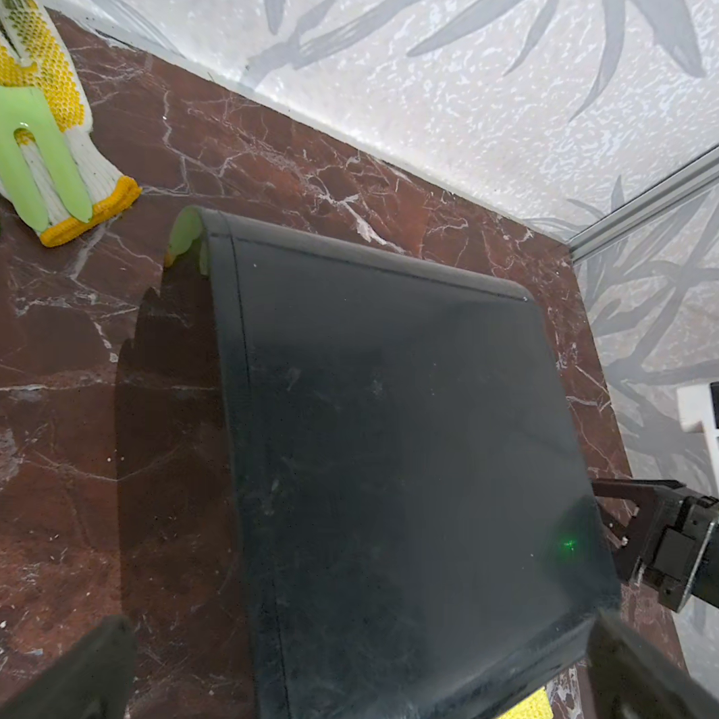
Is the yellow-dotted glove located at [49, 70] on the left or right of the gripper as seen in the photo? left
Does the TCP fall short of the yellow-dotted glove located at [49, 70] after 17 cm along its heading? yes
